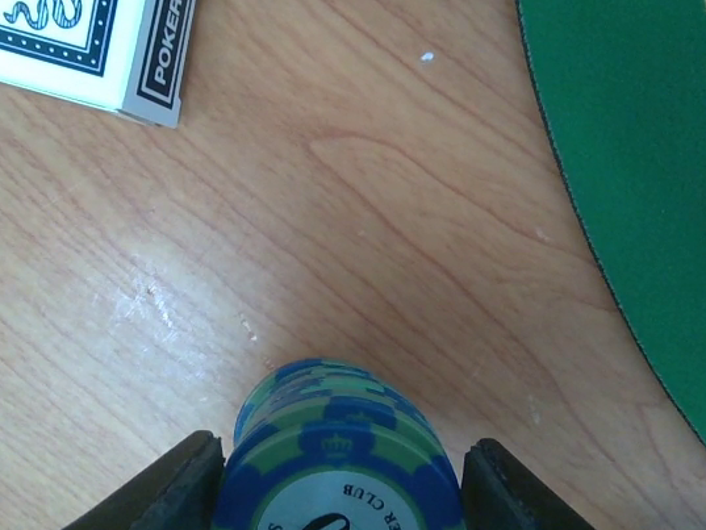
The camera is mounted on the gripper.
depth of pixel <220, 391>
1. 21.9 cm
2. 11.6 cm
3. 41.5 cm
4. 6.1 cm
2
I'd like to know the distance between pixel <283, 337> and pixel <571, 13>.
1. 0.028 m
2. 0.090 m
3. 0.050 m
2
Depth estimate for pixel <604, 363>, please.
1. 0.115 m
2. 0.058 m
1
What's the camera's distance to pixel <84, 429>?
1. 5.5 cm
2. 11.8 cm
2
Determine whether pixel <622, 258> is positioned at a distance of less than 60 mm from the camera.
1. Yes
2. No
2
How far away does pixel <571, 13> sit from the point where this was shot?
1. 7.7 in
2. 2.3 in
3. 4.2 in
3
